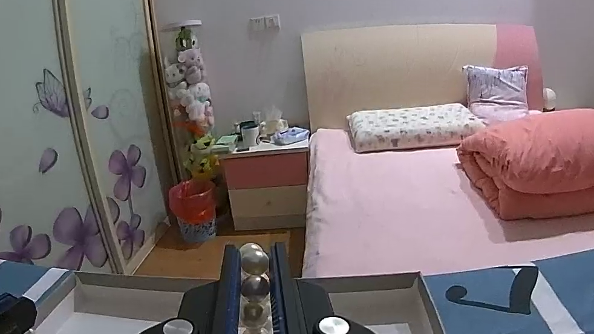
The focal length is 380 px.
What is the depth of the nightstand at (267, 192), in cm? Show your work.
Physical size ≈ 45.7 cm
Edge pixels: (263, 142), (270, 228)
Apparent size = √((270 - 263)² + (228 - 142)²) = 86 px
Depth = focal length × physical size / apparent size = 380 × 45.7 / 86 = 201.9 cm
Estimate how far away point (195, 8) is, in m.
2.07
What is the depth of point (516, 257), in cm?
74.1
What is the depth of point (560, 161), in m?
0.79
